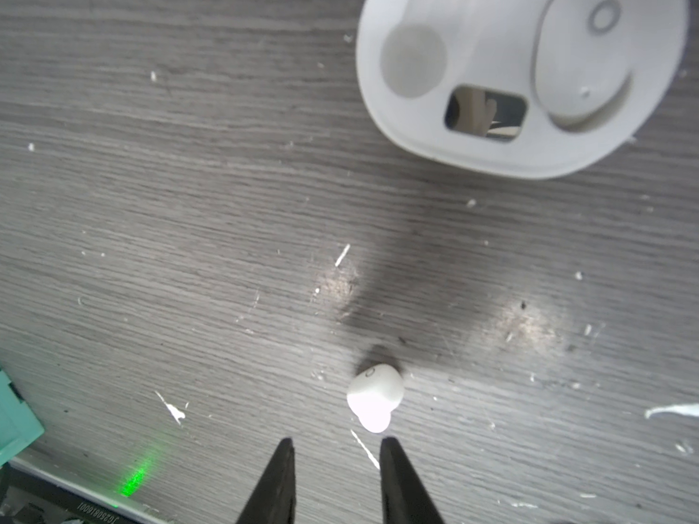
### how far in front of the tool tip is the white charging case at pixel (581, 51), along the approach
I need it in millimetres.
7 millimetres forward.

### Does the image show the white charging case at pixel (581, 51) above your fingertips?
Yes.

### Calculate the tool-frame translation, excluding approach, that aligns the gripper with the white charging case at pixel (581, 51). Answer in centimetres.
The gripper should go 4.6 centimetres to the right and 9.6 centimetres up.

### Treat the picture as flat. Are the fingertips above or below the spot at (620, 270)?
The fingertips appear below the spot at (620, 270) in the picture.

